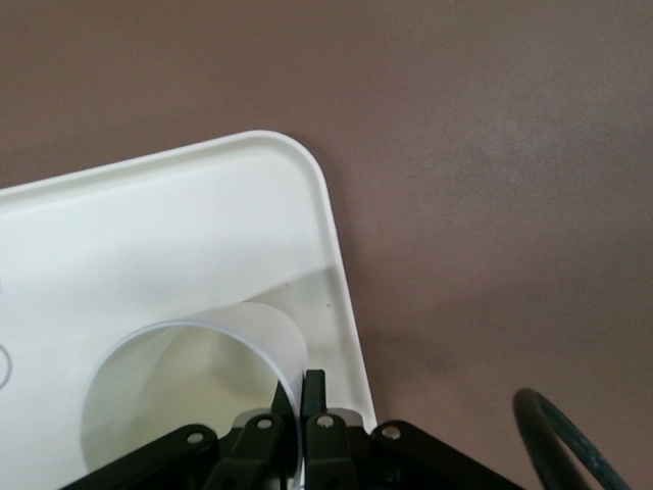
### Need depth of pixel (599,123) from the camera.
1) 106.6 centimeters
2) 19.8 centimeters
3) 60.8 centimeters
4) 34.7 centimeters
2) 19.8 centimeters

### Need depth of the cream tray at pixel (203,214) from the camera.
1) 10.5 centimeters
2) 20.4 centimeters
2) 20.4 centimeters

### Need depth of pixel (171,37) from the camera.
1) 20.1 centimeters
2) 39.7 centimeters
1) 20.1 centimeters

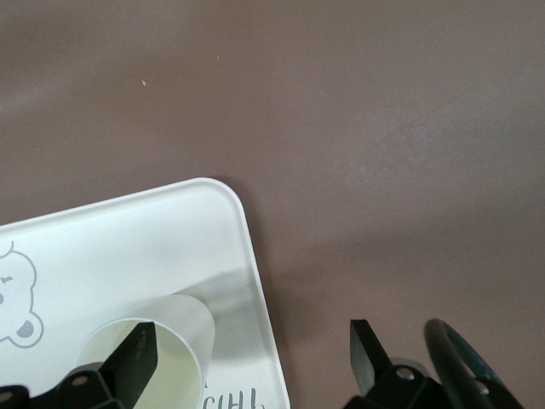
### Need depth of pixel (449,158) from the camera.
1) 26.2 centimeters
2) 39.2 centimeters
1) 26.2 centimeters

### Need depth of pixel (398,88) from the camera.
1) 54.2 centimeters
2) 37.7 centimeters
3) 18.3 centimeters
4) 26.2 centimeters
4) 26.2 centimeters

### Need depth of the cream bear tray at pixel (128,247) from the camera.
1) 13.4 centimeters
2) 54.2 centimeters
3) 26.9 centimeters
3) 26.9 centimeters

